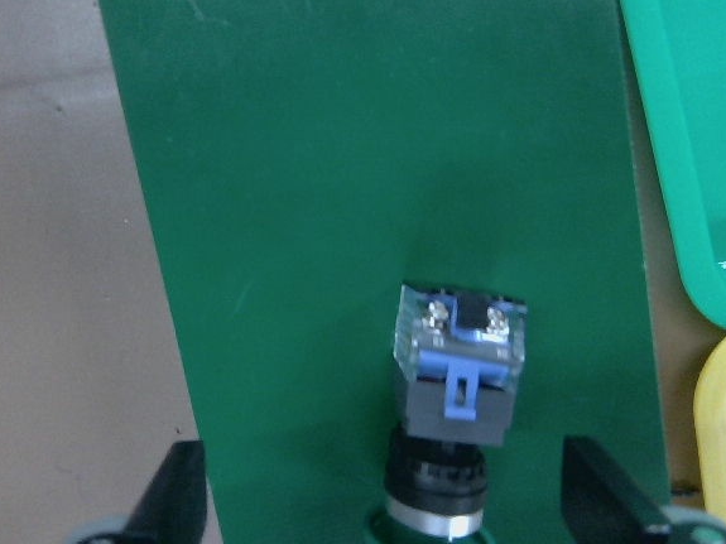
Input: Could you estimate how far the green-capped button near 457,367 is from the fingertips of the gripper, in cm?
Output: 3.2 cm
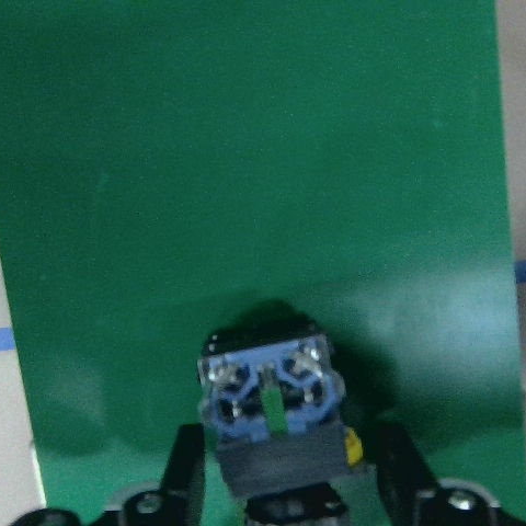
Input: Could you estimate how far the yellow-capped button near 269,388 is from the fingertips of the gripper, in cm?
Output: 4.1 cm
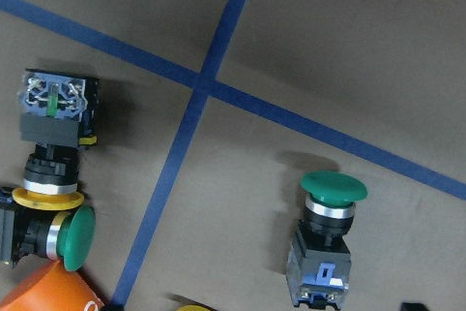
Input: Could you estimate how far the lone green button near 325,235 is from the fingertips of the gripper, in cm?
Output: 10.8 cm
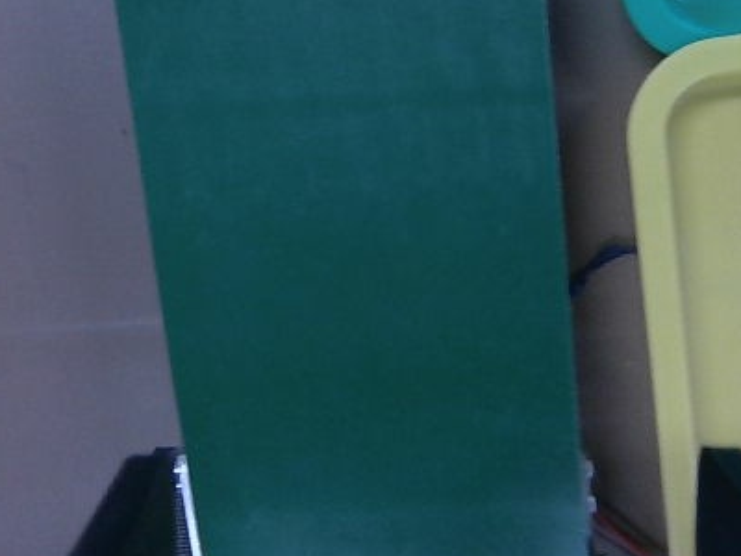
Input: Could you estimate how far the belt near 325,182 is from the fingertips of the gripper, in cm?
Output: 15.7 cm
